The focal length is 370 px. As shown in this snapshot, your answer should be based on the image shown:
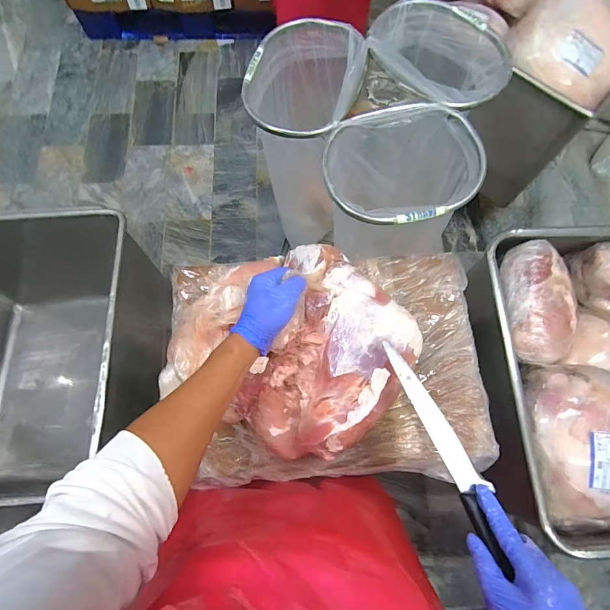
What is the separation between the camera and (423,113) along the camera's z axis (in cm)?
81.0

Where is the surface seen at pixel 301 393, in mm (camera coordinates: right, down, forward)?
(-5, 133, 552)

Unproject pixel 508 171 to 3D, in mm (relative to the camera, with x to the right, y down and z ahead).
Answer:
(671, -439, 1212)

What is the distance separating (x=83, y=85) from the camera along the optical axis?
165.7cm

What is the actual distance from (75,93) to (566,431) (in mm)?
2164

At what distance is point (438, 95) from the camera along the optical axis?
0.838 m

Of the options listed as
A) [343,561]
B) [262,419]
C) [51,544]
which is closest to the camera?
[51,544]

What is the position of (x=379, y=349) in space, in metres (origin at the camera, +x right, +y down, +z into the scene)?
(0.106, 0.065, 0.528)

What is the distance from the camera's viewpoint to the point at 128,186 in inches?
63.14

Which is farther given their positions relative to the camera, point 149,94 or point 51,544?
point 149,94

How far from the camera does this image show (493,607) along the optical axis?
1.210ft

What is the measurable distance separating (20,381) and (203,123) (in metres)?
1.264

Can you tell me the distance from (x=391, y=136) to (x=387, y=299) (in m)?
0.495

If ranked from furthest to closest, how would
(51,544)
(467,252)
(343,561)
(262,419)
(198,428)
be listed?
(467,252)
(262,419)
(198,428)
(343,561)
(51,544)

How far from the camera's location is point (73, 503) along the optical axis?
290 mm

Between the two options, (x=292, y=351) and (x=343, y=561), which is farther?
(x=292, y=351)

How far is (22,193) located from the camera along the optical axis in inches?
60.98

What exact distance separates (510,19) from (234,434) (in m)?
1.402

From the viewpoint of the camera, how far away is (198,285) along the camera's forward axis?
0.720m

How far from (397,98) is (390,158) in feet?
0.443

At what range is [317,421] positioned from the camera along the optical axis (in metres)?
0.472

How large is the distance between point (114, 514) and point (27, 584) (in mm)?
72

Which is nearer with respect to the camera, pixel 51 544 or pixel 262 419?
pixel 51 544
